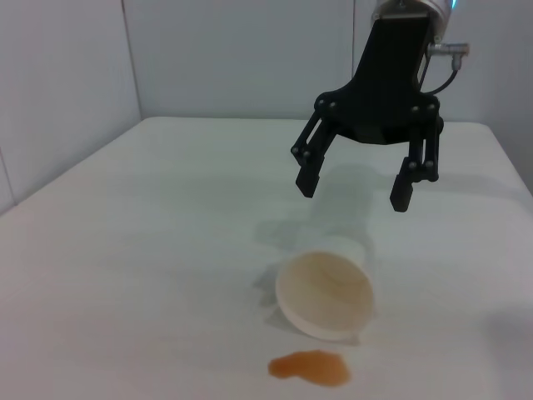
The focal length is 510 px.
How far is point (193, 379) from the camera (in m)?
0.344
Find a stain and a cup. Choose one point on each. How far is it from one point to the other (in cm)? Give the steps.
Stain: at (310, 367), depth ≈ 35.1 cm
Cup: at (324, 291), depth ≈ 41.3 cm
Offset in the image plane ≈ 4.5 cm
Depth offset = 41.3 − 35.1 = 6.2 cm
Straight-line distance = √(offset in the image plane² + depth offset²) = √(4.5² + 6.2²) = 7.7 cm
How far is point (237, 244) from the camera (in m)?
0.506
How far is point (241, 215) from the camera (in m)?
0.565
